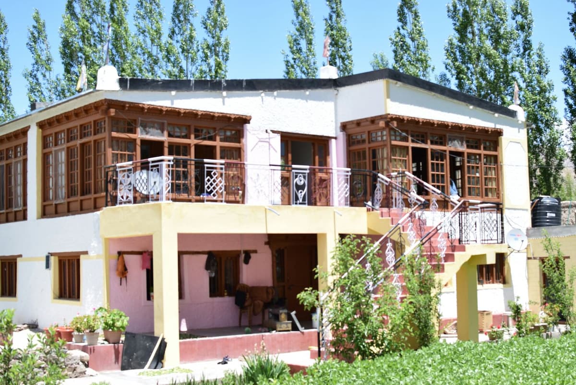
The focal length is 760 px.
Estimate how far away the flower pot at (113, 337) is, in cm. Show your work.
Edges: (103, 333), (123, 333)
Actual size ≈ 40.7 cm
Size in pixels = 123 − 103 = 20 px
Distance = focal length × actual size / size in pixels = 760 × 40.7 / 20 = 1546.6 cm
